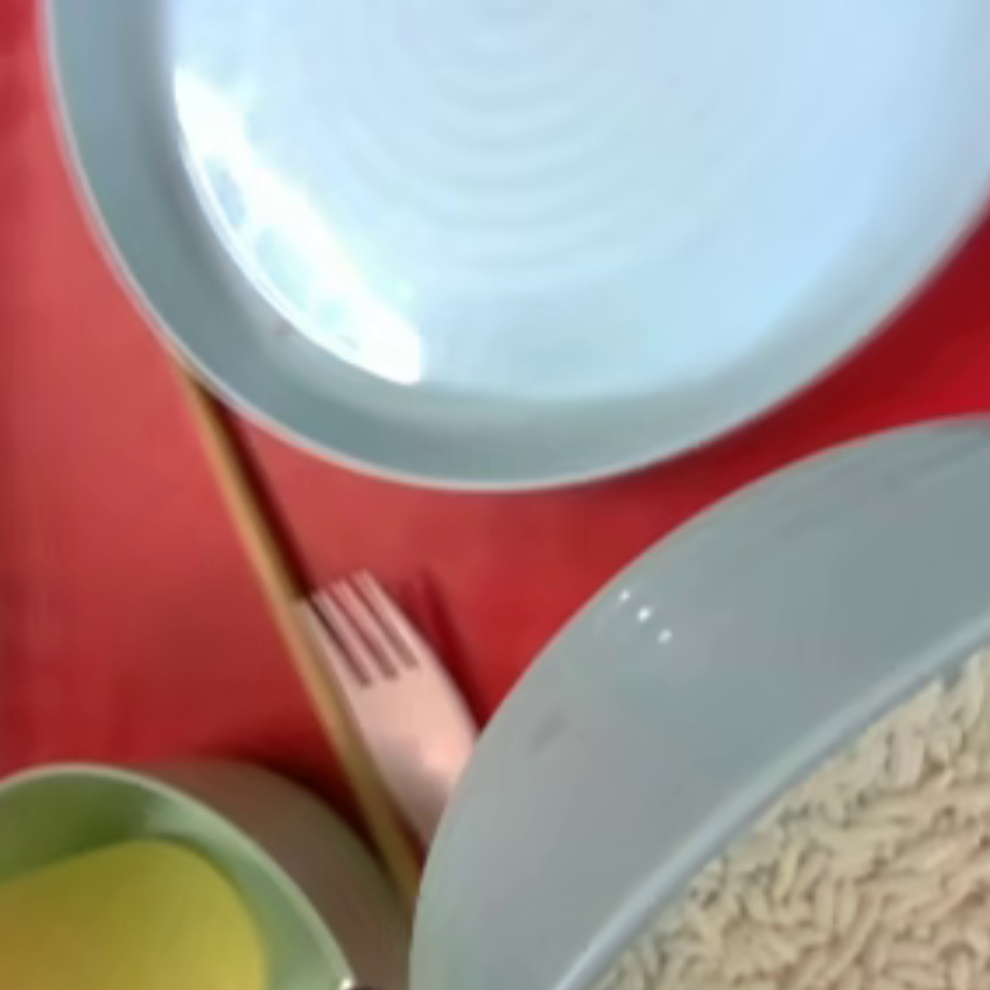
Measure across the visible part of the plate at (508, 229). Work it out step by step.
True size: about 15.4 cm
Edge pixels: (106, 244), (953, 244)
Size in pixels = 953 - 106 = 847 px
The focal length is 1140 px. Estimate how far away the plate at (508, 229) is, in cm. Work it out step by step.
Distance = focal length * true size / size in pixels = 1140 * 15.4 / 847 = 20.7 cm
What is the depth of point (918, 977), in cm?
12.3
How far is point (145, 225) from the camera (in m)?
0.229
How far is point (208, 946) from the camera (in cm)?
25.0
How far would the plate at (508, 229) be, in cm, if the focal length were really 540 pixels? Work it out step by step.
Distance = focal length * true size / size in pixels = 540 * 15.4 / 847 = 9.8 cm
